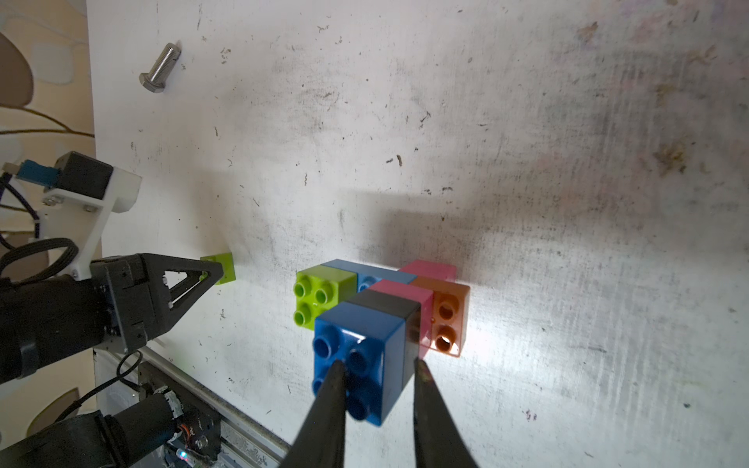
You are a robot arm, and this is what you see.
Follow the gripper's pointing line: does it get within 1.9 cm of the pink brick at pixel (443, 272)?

no

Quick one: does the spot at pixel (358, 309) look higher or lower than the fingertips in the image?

higher

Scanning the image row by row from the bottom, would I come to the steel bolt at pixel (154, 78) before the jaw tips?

no

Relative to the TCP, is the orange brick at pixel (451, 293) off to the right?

yes

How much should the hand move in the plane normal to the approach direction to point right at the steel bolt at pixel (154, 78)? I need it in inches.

left 11.6 in, up 3.9 in

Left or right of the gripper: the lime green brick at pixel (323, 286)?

left

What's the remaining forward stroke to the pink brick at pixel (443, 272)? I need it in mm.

approximately 87 mm

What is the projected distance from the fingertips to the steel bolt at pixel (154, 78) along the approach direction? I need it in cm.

approximately 31.5 cm

